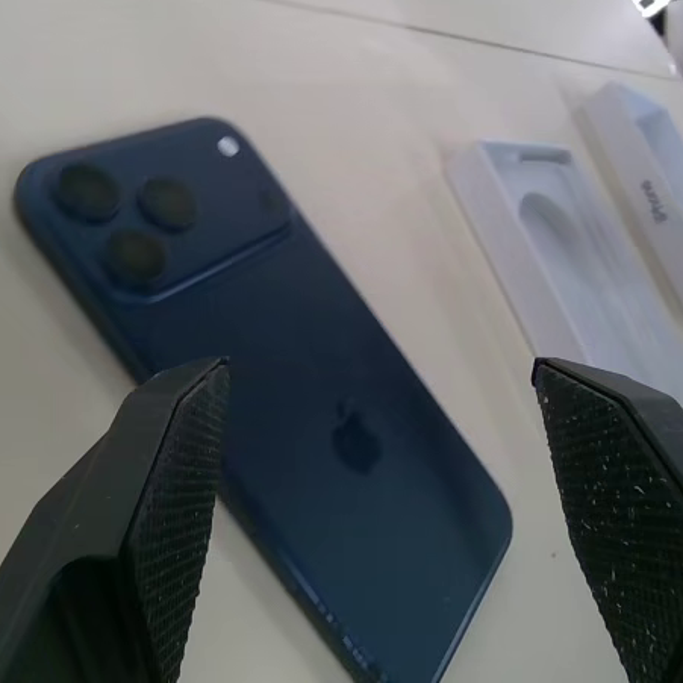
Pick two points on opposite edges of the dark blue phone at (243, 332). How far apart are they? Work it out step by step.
Actual size ≈ 16.5 cm
Edges: (107, 143), (462, 634)
Size in pixels = √((462 - 107)² + (634 - 143)²) = 606 px
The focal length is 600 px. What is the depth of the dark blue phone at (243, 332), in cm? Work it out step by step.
Depth = focal length × actual size / size in pixels = 600 × 16.5 / 606 = 16.3 cm
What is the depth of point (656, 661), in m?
0.066
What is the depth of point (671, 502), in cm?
6.3
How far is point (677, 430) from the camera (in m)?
0.071
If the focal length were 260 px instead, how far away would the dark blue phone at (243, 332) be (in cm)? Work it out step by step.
Depth = focal length × actual size / size in pixels = 260 × 16.5 / 606 = 7.1 cm
